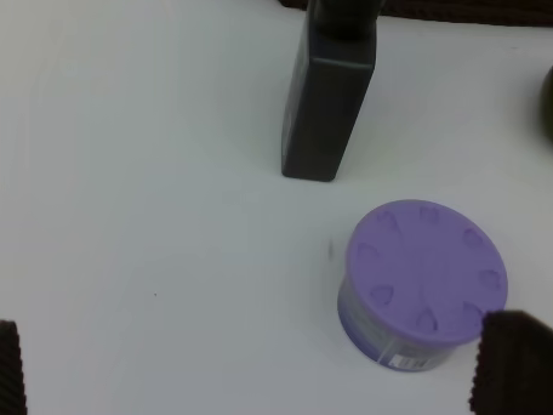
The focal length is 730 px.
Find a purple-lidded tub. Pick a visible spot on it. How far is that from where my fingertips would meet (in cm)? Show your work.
Where the fingertips would meet: at (248, 338), depth ≈ 12.4 cm
Purple-lidded tub: at (425, 271), depth ≈ 35.0 cm
Ahead = object depth - fingertip depth = 35.0 - 12.4 = 22.6 cm
Right of the fingertips ≈ 9.0 cm
Down from the fingertips ≈ 2.3 cm
Straight-line distance = sqrt(ahead^2 + right^2 + down^2) = sqrt(22.6^2 + 9.0^2 + 2.3^2) = 24.4 cm
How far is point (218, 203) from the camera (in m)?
0.429
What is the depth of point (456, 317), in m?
0.339
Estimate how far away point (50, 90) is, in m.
0.471
